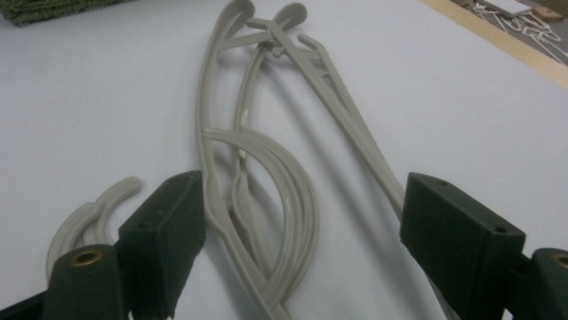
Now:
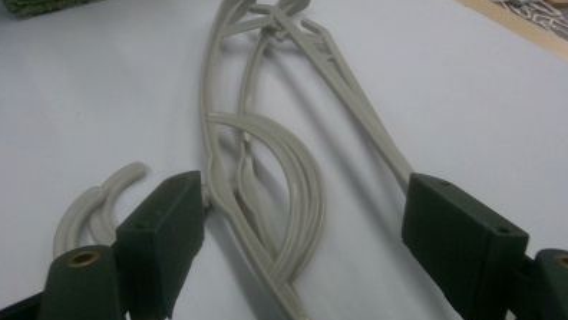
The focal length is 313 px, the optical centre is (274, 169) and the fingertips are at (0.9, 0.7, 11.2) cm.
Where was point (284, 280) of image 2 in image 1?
[277, 301]
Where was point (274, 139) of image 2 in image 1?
[269, 156]
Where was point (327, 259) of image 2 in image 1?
[320, 277]
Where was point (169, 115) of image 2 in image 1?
[165, 129]
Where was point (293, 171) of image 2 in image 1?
[286, 187]
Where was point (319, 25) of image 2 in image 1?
[315, 40]
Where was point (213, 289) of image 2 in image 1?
[206, 307]
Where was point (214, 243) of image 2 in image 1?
[208, 261]
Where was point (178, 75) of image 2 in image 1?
[175, 88]
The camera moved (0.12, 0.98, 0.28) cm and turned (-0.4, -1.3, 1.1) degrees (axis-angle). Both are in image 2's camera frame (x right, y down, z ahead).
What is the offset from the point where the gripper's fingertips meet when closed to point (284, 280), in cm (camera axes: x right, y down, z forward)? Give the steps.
Same point in image 1: (277, 301)
Lens distortion: small
Without the rotation = (277, 301) rotated by (0.4, 1.3, -1.1) degrees = (287, 298)
Parallax in y = 298 - 280 = 18 px
Pixels from centre = 298 - 169 = 129 px
Depth = (focal length * move down - pixels from centre * move ahead) / parallax = (313 * 0.98 - 129 * 0.28) / 18 = (306.74 - 36.12) / 18 = 270.62 / 18 = 15.0 cm
Right of the camera = (x - centre x) * depth / focal length = (284 - 274) * 15.0 / 313 = 0.5 cm
Down from the camera = (y - centre y) * depth / focal length = (280 - 169) * 15.0 / 313 = 5.3 cm
Offset = (right, down, depth) - fingertips = (0.5, 5.3, 15.0) - (0.9, 0.7, 11.2) = (-0.4, 4.6, 3.8) cm
Between the fingers? no
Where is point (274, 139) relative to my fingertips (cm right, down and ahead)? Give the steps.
Same point in image 1: (269, 156)
Lens distortion: small
Without the rotation = (269, 156) rotated by (0.4, 1.3, -1.1) degrees = (276, 154)
Parallax in y = 154 - 139 = 15 px
Pixels from centre = 154 - 169 = -15 px
Depth = (focal length * move down - pixels from centre * move ahead) / parallax = (313 * 0.98 - (-15) * 0.28) / 15 = (306.74 - (-4.2)) / 15 = 310.94 / 15 = 20.7 cm
Right of the camera = (x - centre x) * depth / focal length = (274 - 274) * 20.7 / 313 = 0.0 cm
Down from the camera = (y - centre y) * depth / focal length = (139 - 169) * 20.7 / 313 = -2.0 cm
Offset = (right, down, depth) - fingertips = (0.0, -2.0, 20.7) - (0.9, 0.7, 11.2) = (-0.9, -2.7, 9.5) cm
Between the fingers? no
